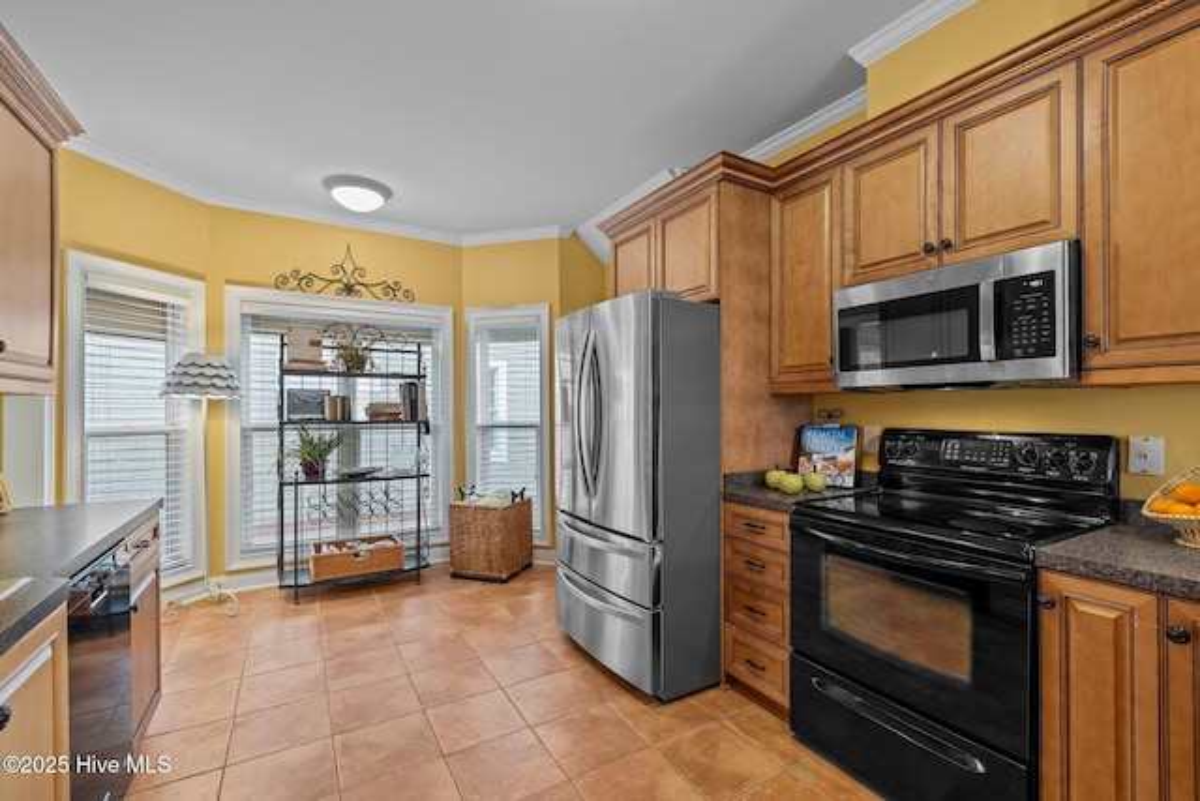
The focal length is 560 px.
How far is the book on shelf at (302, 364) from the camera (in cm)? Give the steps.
Edge pixels: (284, 364), (326, 365)
True size ≈ 28.6 cm
Apparent size = √((326 - 284)² + (365 - 364)²) = 42 px
Depth = focal length · true size / apparent size = 560 · 28.6 / 42 = 381.3 cm
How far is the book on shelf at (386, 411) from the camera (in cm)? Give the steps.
Edge pixels: (364, 411), (403, 411)
True size ≈ 28.0 cm
Apparent size = 403 - 364 = 39 px
Depth = focal length · true size / apparent size = 560 · 28.0 / 39 = 402.1 cm
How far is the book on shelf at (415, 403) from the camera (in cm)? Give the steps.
Edge pixels: (411, 380), (415, 421)
True size ≈ 30.5 cm
Apparent size = √((415 - 411)² + (421 - 380)²) = 41 px
Depth = focal length · true size / apparent size = 560 · 30.5 / 41 = 416.6 cm
